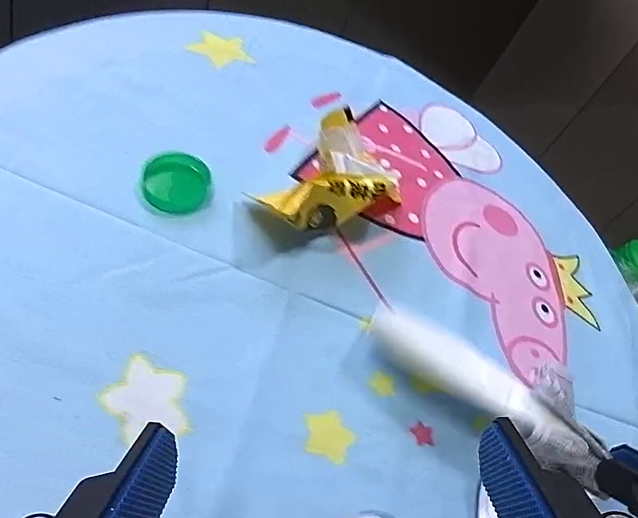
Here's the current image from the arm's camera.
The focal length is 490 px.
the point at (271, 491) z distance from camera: 18 centimetres
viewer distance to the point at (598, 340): 30 centimetres
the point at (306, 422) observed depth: 20 centimetres
